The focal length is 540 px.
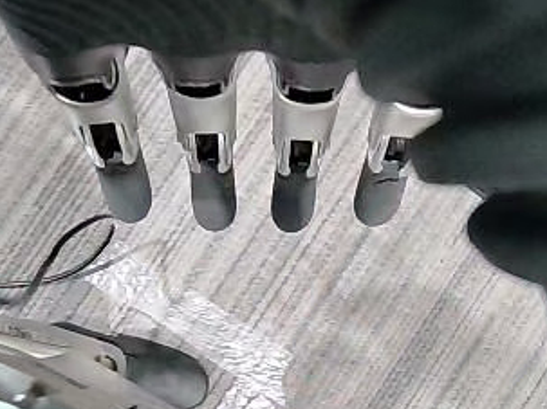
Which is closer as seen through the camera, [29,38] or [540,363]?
[29,38]

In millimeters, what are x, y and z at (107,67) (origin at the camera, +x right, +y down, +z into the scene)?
(-36, -29, 127)

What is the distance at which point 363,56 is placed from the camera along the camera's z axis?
0.071 metres

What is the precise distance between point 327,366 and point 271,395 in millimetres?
70

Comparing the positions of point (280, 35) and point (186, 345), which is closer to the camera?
point (280, 35)

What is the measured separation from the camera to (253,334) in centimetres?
58.4

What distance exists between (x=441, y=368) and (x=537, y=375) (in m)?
0.120

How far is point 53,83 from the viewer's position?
0.131m

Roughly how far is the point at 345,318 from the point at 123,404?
17.44 inches

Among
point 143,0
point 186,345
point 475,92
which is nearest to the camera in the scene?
point 475,92

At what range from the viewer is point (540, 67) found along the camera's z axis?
0.055 m

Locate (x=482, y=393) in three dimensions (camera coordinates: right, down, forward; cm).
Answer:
(24.6, 22.0, 61.1)

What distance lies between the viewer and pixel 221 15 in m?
0.090

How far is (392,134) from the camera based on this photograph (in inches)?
5.46

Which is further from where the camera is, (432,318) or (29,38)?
(432,318)

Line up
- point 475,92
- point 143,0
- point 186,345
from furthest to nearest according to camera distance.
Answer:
point 186,345 → point 143,0 → point 475,92

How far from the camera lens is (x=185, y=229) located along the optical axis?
59.2cm

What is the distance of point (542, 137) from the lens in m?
0.057

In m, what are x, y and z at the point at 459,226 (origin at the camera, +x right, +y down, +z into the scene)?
(0.214, 0.027, 0.636)

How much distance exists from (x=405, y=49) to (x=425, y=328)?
1.946ft

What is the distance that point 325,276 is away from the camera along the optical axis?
1.983 ft

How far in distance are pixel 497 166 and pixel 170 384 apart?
520 mm
